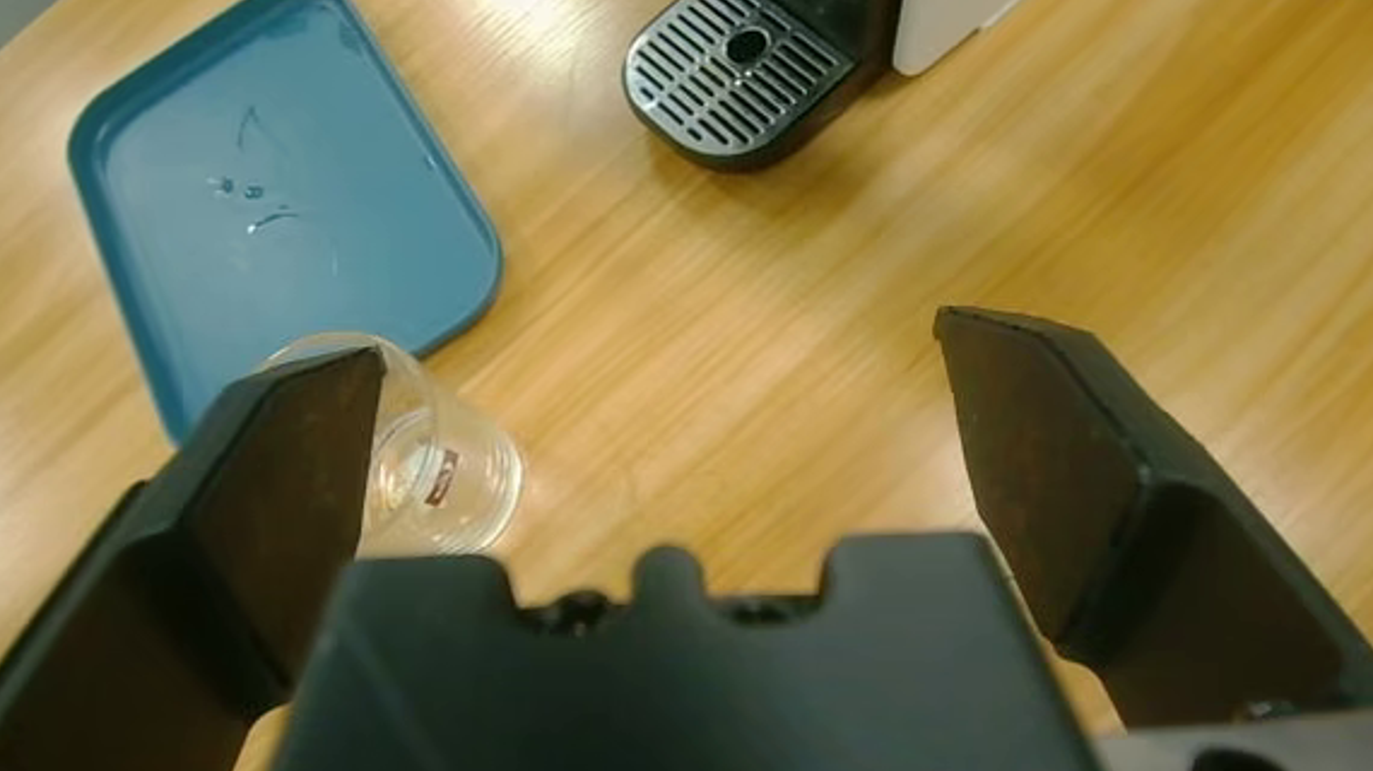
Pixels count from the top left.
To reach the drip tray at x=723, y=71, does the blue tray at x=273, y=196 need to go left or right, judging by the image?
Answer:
Right
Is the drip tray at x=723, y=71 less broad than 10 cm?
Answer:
Yes
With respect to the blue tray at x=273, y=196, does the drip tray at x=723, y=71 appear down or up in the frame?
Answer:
Up
